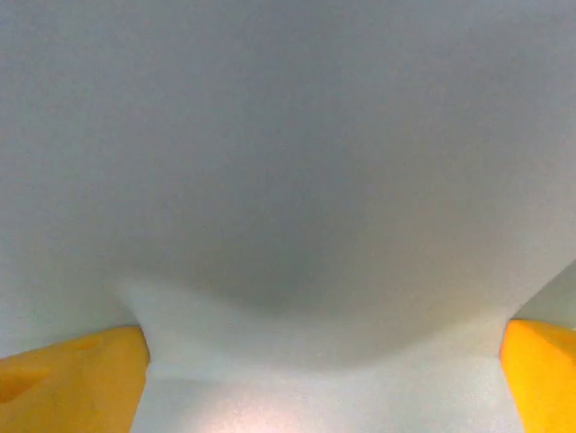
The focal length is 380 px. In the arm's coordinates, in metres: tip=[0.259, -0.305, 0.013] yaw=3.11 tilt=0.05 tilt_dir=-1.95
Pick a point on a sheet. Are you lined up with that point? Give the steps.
Sheet: at (311, 161)
Going straight down, the gripper lands at: (321, 343)
Gap right in the image: about -0.001 m
Gap up in the image: about 0.047 m
Image right, in the arm's axes = (cos(yaw), sin(yaw)) = (cos(3.11), sin(3.11)) = (-1.000, 0.032)
Image up, in the arm's axes = (-sin(yaw), cos(yaw)) = (-0.032, -1.000)
Move = gap right * image right + gap up * image up = -0.001 * (-1.000, 0.032) + 0.047 * (-0.032, -1.000) = (-0.001, -0.047) m
Target = tip + move = (0.259, -0.305) + (-0.001, -0.047) = (0.258, -0.352) m
Length of the move = sqrt((-0.001)^2 + (-0.047)^2) = 0.047 m
Lined up (within 0.02 m)? 0.047 >= 0.02, so no
